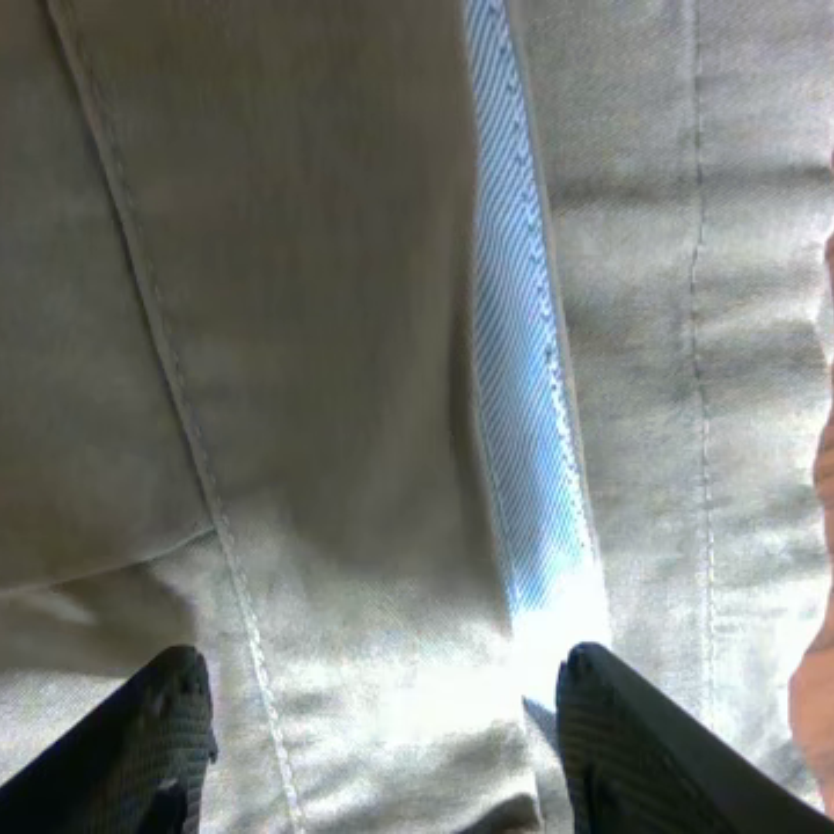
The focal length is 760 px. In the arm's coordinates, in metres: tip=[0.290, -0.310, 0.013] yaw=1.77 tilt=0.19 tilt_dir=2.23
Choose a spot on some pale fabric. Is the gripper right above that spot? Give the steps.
Pale fabric: pixel (59, 415)
Spot straight below the gripper: (364, 626)
Gap right in the image ≈ -0.037 m
Gap up in the image ≈ 0.032 m
Image right, in the arm's axes = (cos(yaw), sin(yaw)) = (cos(1.77), sin(1.77)) = (-0.198, 0.980)
Image up, in the arm's axes = (-sin(yaw), cos(yaw)) = (-0.980, -0.198)
Move = gap right * image right + gap up * image up = -0.037 * (-0.198, 0.980) + 0.032 * (-0.980, -0.198) = (-0.024, -0.043) m
New position = tip + move = (0.290, -0.310) + (-0.024, -0.043) = (0.266, -0.353) m
Length of the move = sqrt((-0.024)^2 + (-0.043)^2) = 0.049 m
Lined up (within 0.02 m)? 0.049 >= 0.02, so no
